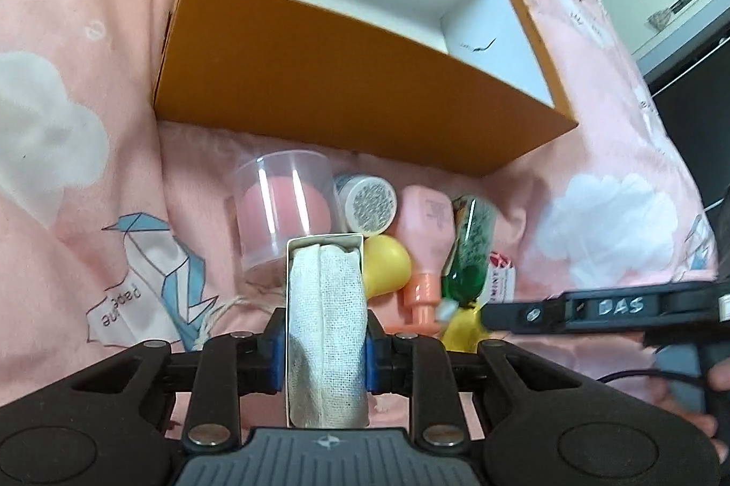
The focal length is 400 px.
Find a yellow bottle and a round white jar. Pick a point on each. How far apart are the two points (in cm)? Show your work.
Yellow bottle: at (385, 265), depth ≈ 24.5 cm
Round white jar: at (369, 205), depth ≈ 26.1 cm
Difference across the image ≈ 3.9 cm
Depth difference = 26.1 - 24.5 = 1.6 cm
Total distance = √(difference across the image² + depth difference²) = √(3.9² + 1.6²) = 4.2 cm
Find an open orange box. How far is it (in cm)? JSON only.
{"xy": [326, 81], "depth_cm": 21.5}
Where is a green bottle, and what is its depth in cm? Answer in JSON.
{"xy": [471, 252], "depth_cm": 27.2}
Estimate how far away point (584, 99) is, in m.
0.33
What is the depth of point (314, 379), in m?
0.12
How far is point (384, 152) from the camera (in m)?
0.30
